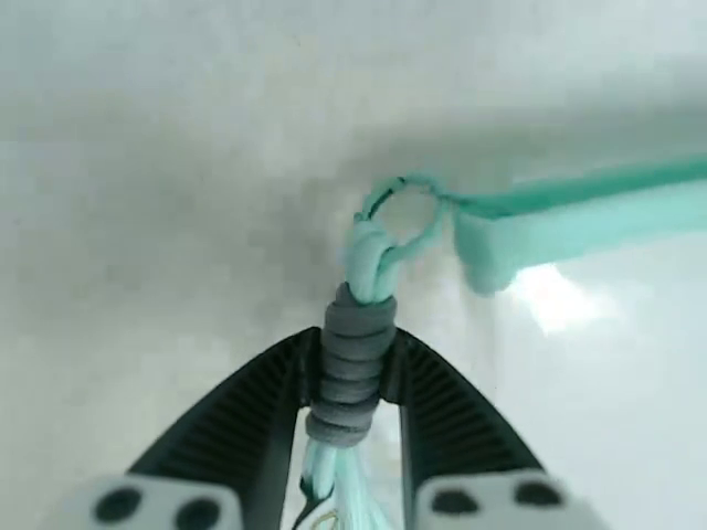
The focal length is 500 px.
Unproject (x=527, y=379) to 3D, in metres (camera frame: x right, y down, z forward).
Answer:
(0.062, 0.042, 0.173)

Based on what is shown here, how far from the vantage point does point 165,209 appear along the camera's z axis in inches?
5.65

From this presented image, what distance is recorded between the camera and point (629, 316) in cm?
16.8

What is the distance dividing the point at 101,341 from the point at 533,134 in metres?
0.145

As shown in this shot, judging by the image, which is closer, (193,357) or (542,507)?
(542,507)

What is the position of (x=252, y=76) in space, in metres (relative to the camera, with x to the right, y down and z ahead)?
(-0.025, -0.048, 0.134)

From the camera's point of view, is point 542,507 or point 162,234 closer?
point 542,507

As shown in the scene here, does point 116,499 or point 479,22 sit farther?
point 479,22

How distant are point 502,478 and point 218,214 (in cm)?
10.2

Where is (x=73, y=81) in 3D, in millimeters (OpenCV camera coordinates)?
(-71, -46, 131)

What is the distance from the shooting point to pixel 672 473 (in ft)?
0.625

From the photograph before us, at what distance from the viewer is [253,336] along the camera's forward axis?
0.525 ft

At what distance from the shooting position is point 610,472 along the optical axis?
188 millimetres

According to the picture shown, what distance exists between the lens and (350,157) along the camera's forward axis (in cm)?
14.3

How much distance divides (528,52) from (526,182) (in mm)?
37

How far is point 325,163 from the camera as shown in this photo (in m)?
0.143

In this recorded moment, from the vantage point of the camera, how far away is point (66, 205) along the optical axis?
0.141 meters

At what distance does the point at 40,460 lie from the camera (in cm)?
17.1

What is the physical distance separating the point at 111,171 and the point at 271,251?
0.161 feet

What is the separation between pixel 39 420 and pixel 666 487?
0.229m

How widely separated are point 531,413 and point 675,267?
6.8 centimetres
